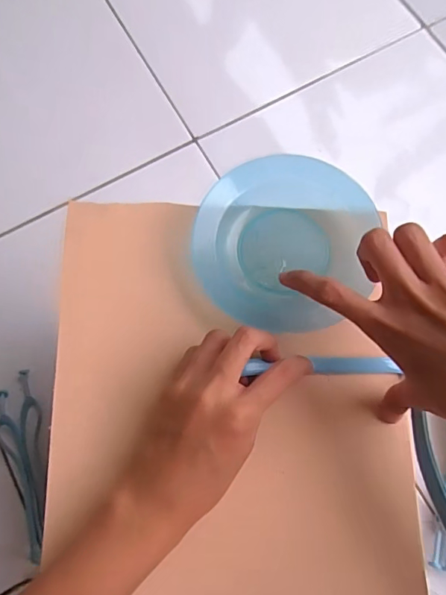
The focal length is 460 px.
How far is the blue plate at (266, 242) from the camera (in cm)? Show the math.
Edge pixels: (193, 226), (380, 226)
Real size ≈ 13.4 cm
Size in the image = 380 - 193 = 187 px
Distance = focal length × real size / size in the image = 460 × 13.4 / 187 = 33.0 cm
